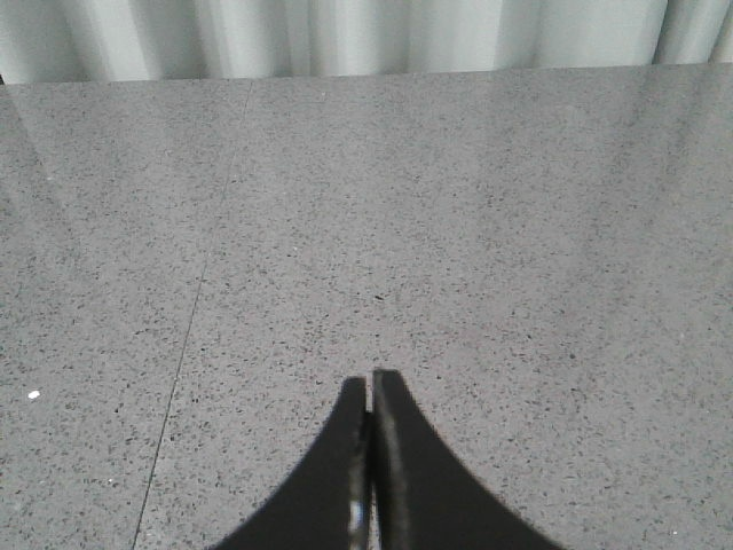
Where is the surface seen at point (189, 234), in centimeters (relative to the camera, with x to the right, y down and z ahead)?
(-13.4, -2.1, 43.8)

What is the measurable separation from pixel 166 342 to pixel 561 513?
0.802 ft

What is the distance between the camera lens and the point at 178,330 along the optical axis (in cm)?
36.3

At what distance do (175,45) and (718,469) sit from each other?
2.093 ft

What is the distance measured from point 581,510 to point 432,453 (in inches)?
9.17

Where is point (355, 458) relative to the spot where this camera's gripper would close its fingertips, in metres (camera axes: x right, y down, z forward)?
(-0.004, -0.003, -0.035)

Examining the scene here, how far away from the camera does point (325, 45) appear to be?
0.644 metres

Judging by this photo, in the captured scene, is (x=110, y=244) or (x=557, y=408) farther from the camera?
(x=110, y=244)

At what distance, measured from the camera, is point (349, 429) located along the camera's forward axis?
90mm

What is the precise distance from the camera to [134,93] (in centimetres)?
62.8

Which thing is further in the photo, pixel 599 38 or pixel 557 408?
pixel 599 38

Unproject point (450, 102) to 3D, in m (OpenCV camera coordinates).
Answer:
(0.093, -0.169, 0.601)

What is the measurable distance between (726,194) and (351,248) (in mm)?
316

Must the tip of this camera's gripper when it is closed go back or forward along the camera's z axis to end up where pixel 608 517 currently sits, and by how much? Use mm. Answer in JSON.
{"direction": "forward", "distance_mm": 155}

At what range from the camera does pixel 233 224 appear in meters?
0.447

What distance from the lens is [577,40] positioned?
65.1cm

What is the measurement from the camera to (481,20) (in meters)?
0.622

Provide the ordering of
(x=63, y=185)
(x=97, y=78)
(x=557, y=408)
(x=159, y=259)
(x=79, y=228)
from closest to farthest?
(x=557, y=408) < (x=159, y=259) < (x=79, y=228) < (x=63, y=185) < (x=97, y=78)

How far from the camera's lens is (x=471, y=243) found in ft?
1.394

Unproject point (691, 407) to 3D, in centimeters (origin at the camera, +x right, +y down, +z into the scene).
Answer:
(18.3, 8.1, 31.6)

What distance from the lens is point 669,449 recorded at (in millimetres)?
297

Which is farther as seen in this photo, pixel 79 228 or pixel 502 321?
pixel 79 228

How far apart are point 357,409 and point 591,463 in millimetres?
242

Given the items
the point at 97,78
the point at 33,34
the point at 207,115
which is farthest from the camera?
the point at 97,78

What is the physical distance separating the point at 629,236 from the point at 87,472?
39.1 centimetres

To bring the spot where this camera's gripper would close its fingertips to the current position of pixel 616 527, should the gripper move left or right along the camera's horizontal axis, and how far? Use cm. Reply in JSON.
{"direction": "right", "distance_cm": 11.7}

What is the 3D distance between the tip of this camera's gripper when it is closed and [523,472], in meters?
0.204
